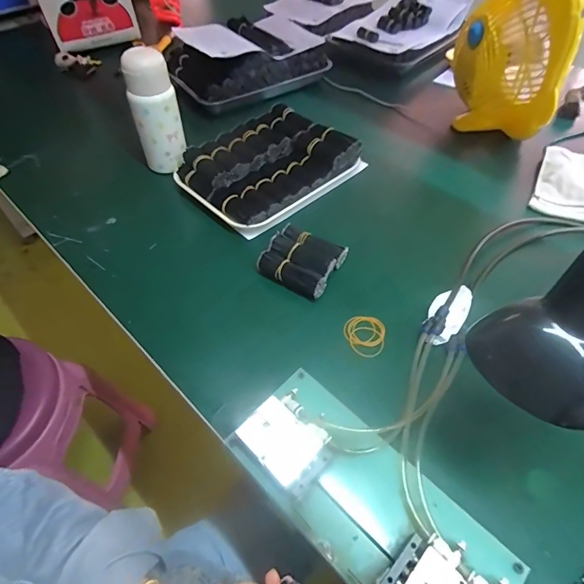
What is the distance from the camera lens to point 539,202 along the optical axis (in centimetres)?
66.9

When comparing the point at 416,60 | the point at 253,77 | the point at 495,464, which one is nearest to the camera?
the point at 495,464

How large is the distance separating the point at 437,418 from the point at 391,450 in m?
0.073

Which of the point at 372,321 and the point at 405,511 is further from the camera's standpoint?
the point at 372,321

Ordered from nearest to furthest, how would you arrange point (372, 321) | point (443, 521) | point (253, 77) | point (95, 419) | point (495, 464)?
point (443, 521) < point (495, 464) < point (372, 321) < point (253, 77) < point (95, 419)

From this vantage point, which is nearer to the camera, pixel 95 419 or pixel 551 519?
pixel 551 519

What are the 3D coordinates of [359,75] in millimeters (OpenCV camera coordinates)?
(168, -541, 962)

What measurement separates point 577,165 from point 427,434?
607mm

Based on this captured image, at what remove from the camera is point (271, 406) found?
1.352ft

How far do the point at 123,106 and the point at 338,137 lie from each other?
27.31 inches

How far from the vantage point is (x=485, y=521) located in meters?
0.374

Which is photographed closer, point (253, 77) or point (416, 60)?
point (253, 77)

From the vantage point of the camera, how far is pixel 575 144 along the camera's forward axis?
0.790 metres

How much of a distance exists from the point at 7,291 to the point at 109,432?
2.920 feet

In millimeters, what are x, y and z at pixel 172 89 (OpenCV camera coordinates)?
(-197, -334, 634)

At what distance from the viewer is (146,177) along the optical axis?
70.9cm

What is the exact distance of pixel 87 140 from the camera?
1236 millimetres

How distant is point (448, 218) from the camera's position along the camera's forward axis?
880 millimetres

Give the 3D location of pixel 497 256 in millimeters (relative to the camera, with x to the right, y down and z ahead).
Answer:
(319, -55, 599)

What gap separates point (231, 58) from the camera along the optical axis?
0.825m

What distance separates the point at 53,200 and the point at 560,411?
75.7 cm

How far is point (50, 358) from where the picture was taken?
798 millimetres

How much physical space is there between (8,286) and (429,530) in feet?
5.853
